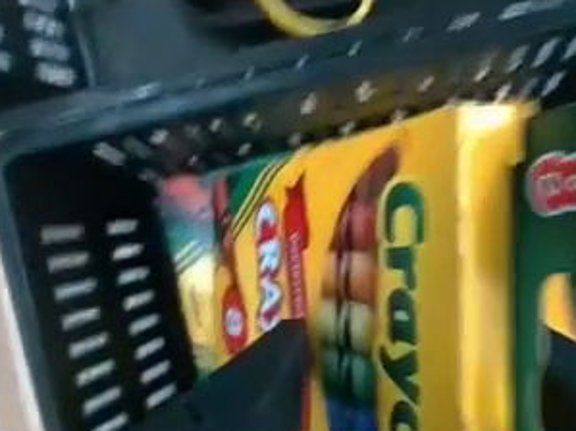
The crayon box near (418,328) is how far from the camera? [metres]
approximately 0.081 m
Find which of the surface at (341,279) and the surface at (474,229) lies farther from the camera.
the surface at (341,279)
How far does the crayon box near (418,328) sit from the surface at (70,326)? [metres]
approximately 0.103 m
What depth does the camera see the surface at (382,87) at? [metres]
approximately 0.147 m
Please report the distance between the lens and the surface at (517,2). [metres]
approximately 0.132 m
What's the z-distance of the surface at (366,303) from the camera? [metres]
approximately 0.093 m
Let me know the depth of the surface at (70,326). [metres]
approximately 0.156 m
